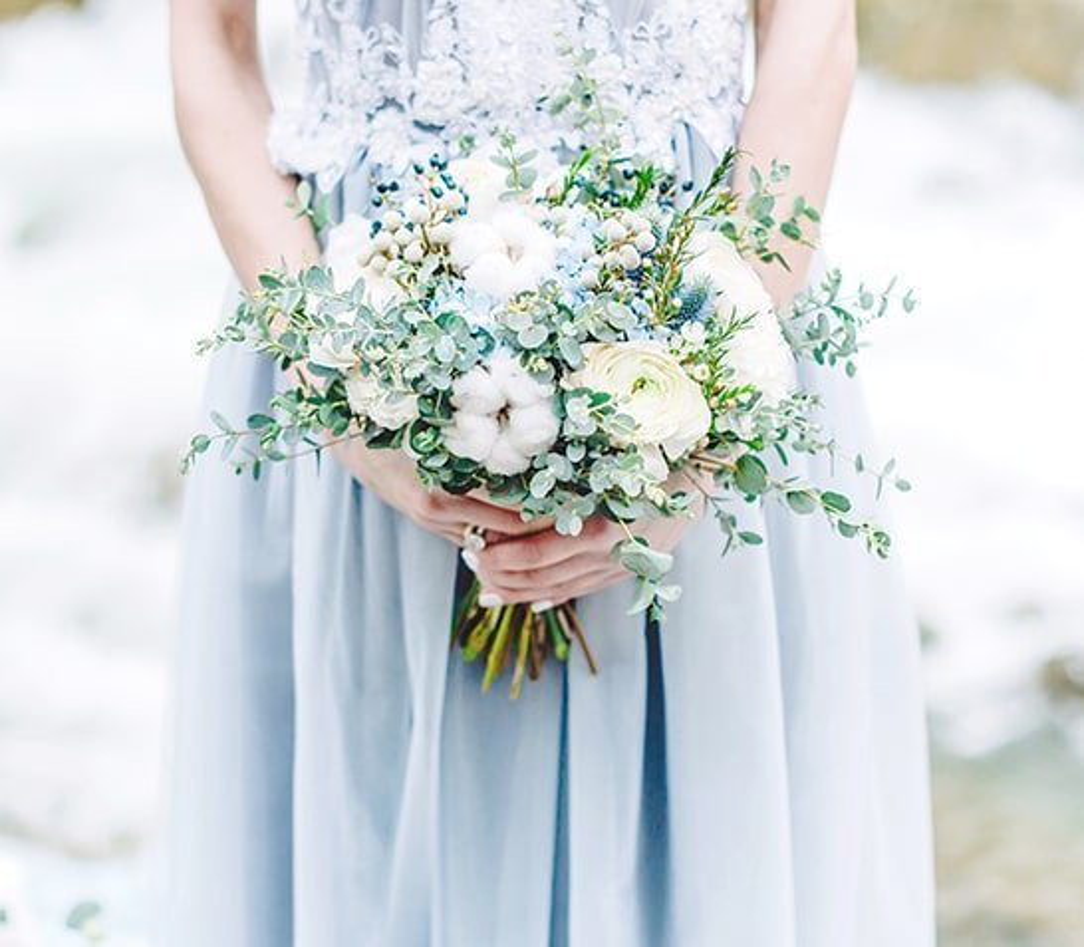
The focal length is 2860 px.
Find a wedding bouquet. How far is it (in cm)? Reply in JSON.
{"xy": [556, 354], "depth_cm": 149.0}
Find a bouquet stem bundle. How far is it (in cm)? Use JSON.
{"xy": [517, 638], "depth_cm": 172.8}
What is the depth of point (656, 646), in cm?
175.0
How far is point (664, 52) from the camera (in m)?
1.721
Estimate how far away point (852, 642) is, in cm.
176.9
